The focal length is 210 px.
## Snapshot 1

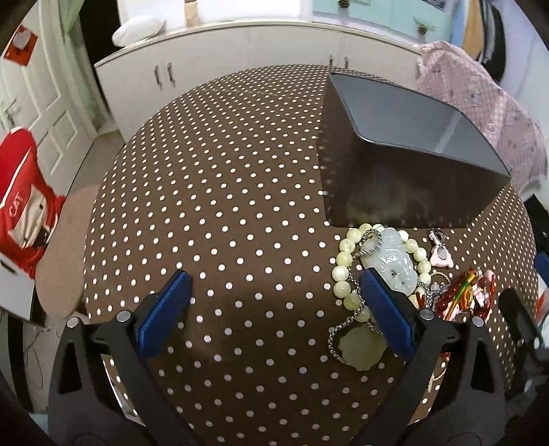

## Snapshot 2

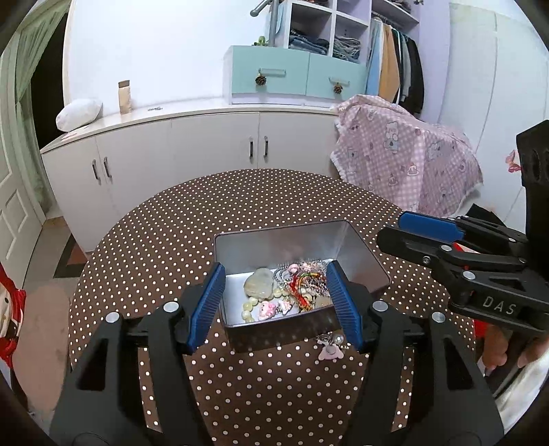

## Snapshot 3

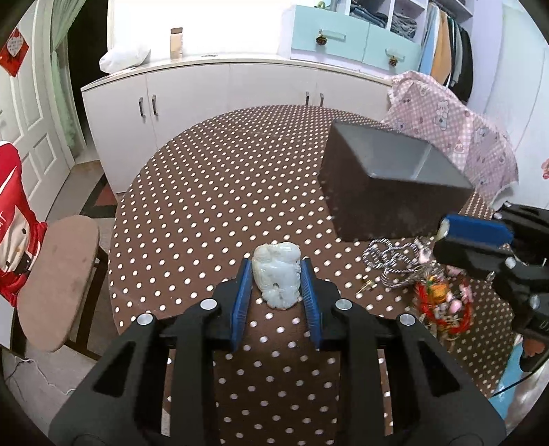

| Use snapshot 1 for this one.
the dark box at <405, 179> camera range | 3.7 inches |
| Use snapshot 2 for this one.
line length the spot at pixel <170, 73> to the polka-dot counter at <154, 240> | 46.6 inches |
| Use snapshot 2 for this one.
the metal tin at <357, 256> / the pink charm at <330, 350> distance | 3.9 inches |
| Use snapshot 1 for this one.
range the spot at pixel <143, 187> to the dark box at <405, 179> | 7.2 inches |
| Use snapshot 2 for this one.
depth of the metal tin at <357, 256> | 8.1 inches |
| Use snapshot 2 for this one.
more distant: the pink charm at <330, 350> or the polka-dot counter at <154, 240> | the polka-dot counter |
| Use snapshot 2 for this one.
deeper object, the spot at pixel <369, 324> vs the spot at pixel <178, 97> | the spot at pixel <178, 97> |
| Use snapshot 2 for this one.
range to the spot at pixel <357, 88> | 37.5 inches |
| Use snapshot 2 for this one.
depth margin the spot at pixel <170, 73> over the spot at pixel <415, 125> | 11.9 inches |
